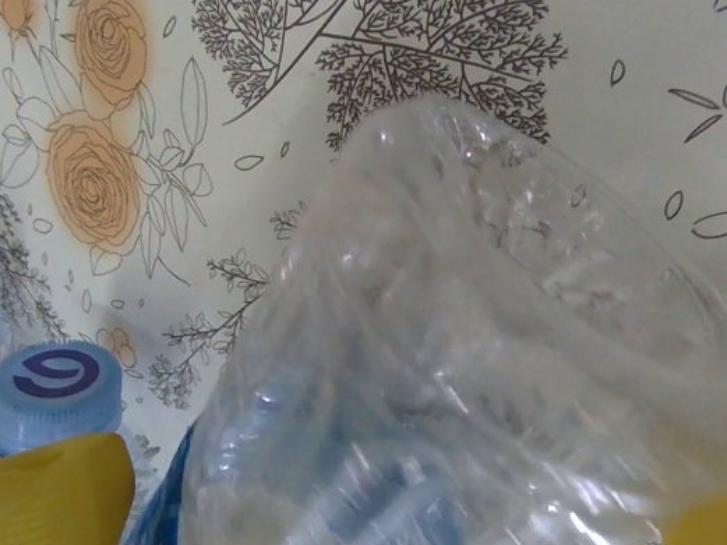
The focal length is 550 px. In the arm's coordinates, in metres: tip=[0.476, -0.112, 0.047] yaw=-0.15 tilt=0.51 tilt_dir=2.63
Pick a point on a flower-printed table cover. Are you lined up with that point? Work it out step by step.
Flower-printed table cover: at (152, 82)
Where the gripper would land: (400, 444)
Offset right in the picture ≈ -0.080 m
Offset up in the picture ≈ 0.065 m
Picture right, in the arm's axes = (cos(yaw), sin(yaw)) = (cos(-0.15), sin(-0.15)) = (0.989, -0.149)
Picture up, in the arm's axes = (-sin(yaw), cos(yaw)) = (0.149, 0.989)
Move = offset right × picture right + offset up × picture up = -0.080 × (0.989, -0.149) + 0.065 × (0.149, 0.989) = (-0.069, 0.076) m
New position = tip + move = (0.476, -0.112) + (-0.069, 0.076) = (0.407, -0.036) m
Distance to move = √((-0.069)² + 0.076²) = 0.103 m
Lined up (within 0.02 m)? 0.103 ≥ 0.02, so no
